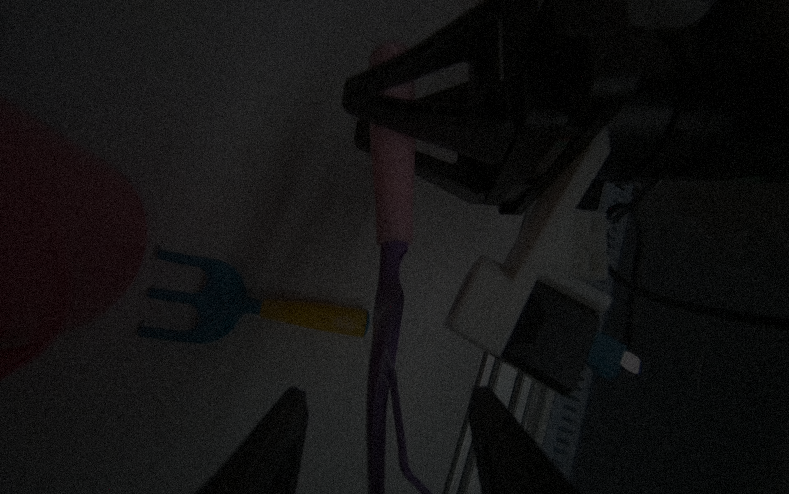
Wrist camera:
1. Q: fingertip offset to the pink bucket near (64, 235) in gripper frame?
left: 17.4 centimetres, up: 2.4 centimetres, forward: 7.1 centimetres
